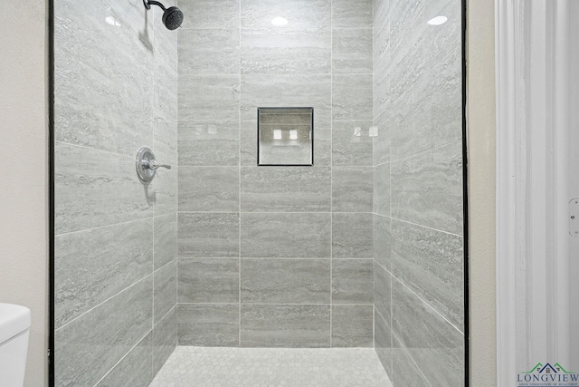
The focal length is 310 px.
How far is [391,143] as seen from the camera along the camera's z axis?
1.59 meters

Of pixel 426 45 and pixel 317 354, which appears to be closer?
pixel 426 45

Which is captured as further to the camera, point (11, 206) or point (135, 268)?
point (135, 268)

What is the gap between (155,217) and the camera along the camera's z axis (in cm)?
162

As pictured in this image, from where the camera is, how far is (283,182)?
1.91 metres

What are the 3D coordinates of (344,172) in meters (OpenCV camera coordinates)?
(0.34, -0.13, 1.91)

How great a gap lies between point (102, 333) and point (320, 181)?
1304mm

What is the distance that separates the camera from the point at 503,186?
0.73 m

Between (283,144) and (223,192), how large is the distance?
47 cm

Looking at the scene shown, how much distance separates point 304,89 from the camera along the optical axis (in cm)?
190

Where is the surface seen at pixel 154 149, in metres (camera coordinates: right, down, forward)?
(-0.70, -0.23, 1.61)

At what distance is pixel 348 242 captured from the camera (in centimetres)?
191

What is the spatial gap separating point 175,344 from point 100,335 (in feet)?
2.69

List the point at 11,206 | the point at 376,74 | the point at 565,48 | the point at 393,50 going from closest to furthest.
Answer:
the point at 565,48 < the point at 11,206 < the point at 393,50 < the point at 376,74

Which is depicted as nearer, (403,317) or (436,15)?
(436,15)

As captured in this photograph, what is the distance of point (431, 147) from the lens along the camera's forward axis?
112 centimetres

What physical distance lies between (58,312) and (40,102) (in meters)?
0.63

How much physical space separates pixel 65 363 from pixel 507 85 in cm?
148

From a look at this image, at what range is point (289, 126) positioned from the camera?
195 cm

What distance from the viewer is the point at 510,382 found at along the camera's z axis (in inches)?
28.5

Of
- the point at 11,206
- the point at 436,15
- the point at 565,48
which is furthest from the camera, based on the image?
the point at 436,15

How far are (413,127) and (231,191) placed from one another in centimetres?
110

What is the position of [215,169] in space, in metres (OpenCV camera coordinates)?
(-0.45, -0.15, 1.91)
